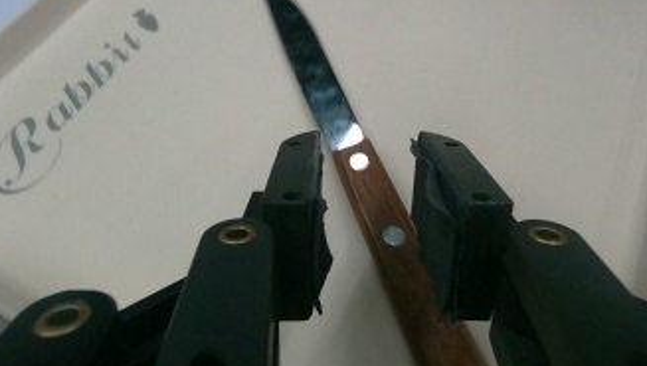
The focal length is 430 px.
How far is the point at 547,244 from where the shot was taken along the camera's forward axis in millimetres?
72

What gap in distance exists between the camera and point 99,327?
5.9 cm

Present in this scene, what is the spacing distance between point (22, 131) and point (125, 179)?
5.8 centimetres

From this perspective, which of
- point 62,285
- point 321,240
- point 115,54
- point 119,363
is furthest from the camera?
point 115,54

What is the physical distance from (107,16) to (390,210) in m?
0.173

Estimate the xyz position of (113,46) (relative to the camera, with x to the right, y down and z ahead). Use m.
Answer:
(-0.095, -0.062, 0.199)

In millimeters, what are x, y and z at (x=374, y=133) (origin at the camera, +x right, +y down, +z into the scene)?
(18, -17, 152)

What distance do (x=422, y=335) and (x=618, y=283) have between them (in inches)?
2.20

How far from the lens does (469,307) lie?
8.1cm

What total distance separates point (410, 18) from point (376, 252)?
0.352 ft

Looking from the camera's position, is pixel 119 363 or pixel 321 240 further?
pixel 321 240

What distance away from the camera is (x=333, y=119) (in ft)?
0.507

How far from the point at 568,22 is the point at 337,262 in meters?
0.133

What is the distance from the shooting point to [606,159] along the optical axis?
133mm

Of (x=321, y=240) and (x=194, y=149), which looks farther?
(x=194, y=149)

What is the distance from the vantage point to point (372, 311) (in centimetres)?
12.0

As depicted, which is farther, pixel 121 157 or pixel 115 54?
pixel 115 54

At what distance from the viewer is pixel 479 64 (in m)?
0.162

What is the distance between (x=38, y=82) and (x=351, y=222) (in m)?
0.156

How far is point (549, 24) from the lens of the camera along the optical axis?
167mm

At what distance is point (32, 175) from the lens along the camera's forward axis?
6.51 inches

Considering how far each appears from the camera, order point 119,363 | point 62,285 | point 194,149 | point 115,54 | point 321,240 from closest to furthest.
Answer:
point 119,363
point 321,240
point 62,285
point 194,149
point 115,54

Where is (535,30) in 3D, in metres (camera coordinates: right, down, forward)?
(0.084, -0.060, 0.166)
